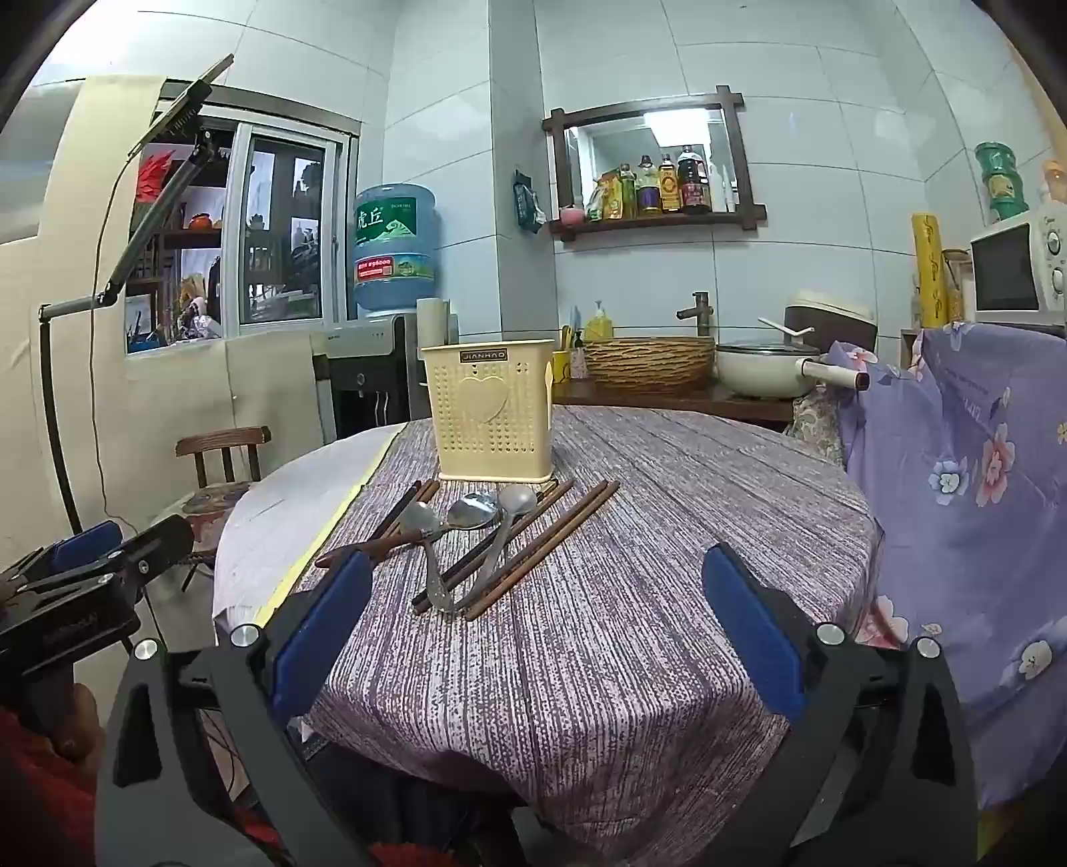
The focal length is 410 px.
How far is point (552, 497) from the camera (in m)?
0.392
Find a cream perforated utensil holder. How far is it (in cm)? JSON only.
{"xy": [491, 393], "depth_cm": 42.9}
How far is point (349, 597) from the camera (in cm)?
9.3
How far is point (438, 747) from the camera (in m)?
0.144
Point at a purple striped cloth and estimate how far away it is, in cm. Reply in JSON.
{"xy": [598, 693], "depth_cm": 16.0}
